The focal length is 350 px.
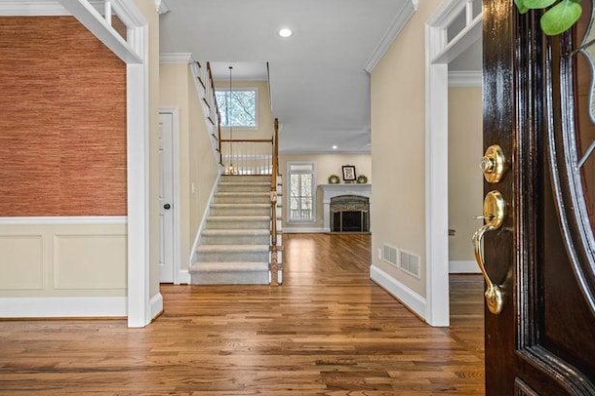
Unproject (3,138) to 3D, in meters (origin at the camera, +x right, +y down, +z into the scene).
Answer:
(-2.43, -0.50, 2.88)

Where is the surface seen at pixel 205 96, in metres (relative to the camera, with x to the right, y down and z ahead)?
(-1.33, -1.48, 5.08)

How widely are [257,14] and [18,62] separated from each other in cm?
203

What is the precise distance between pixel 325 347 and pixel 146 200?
173 cm

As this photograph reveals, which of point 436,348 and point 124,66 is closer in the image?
point 436,348

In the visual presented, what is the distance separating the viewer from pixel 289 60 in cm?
409

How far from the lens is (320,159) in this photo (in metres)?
10.8

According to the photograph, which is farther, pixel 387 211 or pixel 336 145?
pixel 336 145

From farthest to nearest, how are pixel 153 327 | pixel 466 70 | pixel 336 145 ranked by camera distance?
pixel 336 145
pixel 466 70
pixel 153 327

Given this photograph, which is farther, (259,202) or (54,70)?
(259,202)

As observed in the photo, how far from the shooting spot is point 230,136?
8.54m

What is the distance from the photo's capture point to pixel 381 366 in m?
2.06

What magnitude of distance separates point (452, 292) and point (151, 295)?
2.98m

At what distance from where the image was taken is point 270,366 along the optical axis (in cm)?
206

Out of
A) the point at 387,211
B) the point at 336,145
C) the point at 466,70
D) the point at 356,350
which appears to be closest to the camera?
the point at 356,350

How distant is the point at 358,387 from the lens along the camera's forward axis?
1.83 m

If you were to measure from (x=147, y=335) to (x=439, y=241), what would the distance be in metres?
2.28

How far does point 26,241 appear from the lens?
293 cm

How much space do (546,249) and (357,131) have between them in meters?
7.17

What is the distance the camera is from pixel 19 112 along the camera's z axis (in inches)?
114

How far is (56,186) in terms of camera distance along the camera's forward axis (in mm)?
2905

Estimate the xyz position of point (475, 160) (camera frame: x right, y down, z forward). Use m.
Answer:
(2.38, -0.50, 4.73)

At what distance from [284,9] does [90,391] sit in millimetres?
3070
